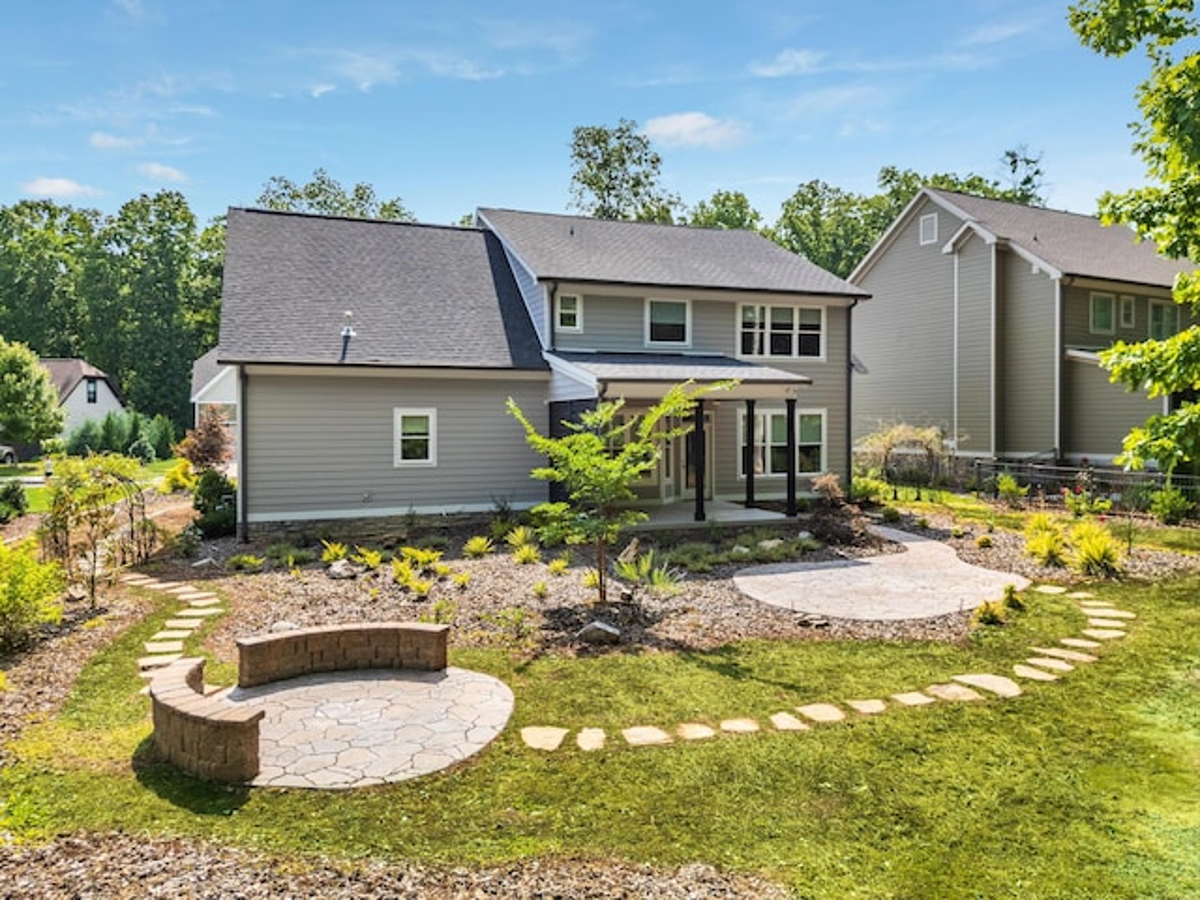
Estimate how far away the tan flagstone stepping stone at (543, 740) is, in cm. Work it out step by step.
Edge pixels: (519, 732), (568, 732)
True span ≈ 36.4 cm
Apparent span = 568 - 519 = 49 px
Focal length ≈ 750 px
Depth = focal length · true span / apparent span = 750 · 36.4 / 49 = 557.1 cm
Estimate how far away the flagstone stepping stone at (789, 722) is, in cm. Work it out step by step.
Edge pixels: (772, 725), (809, 725)
True span ≈ 28.7 cm
Apparent span = 809 - 772 = 37 px
Depth = focal length · true span / apparent span = 750 · 28.7 / 37 = 581.8 cm
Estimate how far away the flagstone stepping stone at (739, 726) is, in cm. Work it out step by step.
Edge pixels: (719, 726), (759, 726)
True span ≈ 31.0 cm
Apparent span = 759 - 719 = 40 px
Depth = focal length · true span / apparent span = 750 · 31.0 / 40 = 581.2 cm
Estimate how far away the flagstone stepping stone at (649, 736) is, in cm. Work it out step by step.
Edge pixels: (622, 737), (668, 733)
True span ≈ 34.2 cm
Apparent span = √((668 - 622)² + (737 - 733)²) = 46 px
Depth = focal length · true span / apparent span = 750 · 34.2 / 46 = 557.6 cm
